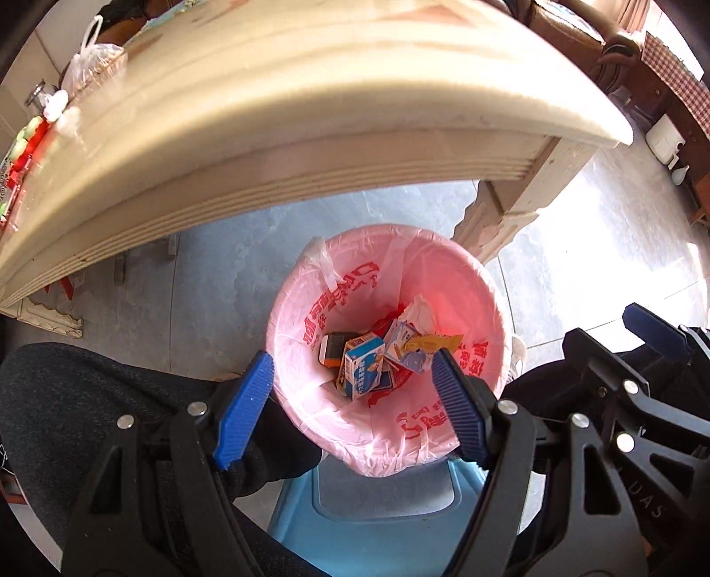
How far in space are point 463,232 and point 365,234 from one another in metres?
0.204

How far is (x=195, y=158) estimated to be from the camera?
128mm

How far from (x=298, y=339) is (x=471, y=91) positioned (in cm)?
30.4

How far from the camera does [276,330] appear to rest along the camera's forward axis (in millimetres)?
272

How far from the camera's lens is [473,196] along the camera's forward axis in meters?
0.625

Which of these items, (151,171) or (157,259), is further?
(157,259)

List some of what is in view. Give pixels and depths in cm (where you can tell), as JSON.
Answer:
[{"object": "stool", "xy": [377, 524]}, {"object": "trash bin", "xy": [443, 275], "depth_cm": 32.9}]

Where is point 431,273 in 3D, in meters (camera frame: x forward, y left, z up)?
(0.341, -0.098, 0.015)

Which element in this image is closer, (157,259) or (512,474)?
(512,474)

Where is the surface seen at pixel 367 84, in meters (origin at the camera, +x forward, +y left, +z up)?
(0.114, -0.006, 0.104)

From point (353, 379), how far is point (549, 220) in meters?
0.659

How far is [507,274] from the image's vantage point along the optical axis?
0.562 m

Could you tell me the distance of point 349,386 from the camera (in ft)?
1.391

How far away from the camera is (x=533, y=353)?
0.508 meters

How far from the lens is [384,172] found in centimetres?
20.6

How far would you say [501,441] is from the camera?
0.201 ft

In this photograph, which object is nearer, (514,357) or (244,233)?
(514,357)

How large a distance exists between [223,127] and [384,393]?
0.468 metres
